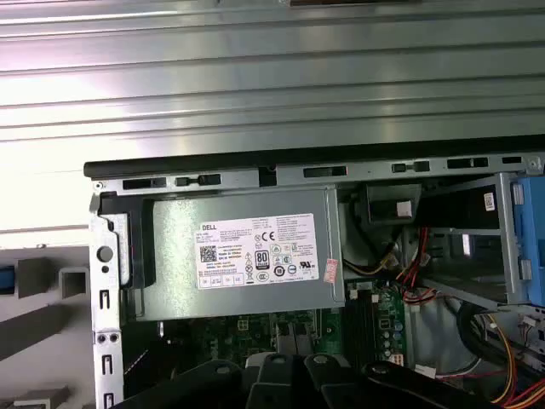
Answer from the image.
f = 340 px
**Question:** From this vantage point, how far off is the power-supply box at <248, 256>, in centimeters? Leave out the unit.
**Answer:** 21.6

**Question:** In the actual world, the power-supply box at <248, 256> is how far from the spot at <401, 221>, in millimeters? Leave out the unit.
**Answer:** 103

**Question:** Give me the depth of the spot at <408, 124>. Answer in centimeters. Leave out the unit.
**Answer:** 38.7

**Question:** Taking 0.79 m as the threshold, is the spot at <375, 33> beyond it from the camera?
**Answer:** no

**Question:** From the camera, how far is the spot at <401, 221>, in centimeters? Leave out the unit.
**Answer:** 22.1

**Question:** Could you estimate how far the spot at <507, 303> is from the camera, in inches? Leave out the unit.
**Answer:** 8.6

